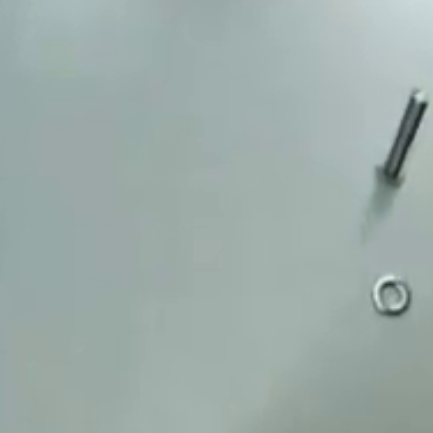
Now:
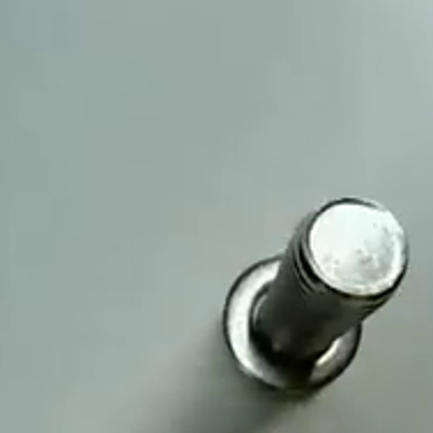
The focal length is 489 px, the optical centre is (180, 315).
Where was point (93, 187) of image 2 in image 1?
[50, 429]
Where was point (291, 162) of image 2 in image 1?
[188, 389]
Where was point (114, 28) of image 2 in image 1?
[43, 279]
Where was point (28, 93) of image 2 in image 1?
out of view
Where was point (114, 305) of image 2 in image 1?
out of view
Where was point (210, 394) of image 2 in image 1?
out of view
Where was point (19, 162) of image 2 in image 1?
out of view
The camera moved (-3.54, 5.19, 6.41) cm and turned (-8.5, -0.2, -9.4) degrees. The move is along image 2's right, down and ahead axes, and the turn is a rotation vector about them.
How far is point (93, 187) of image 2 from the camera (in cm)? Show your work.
Match in image 1: (50, 429)
Lens distortion: too large to triangulate
Estimated depth ≈ 15.5 cm
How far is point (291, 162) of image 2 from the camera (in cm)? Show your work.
Match in image 1: (188, 389)
Lens distortion: too large to triangulate
Estimated depth ≈ 15.4 cm
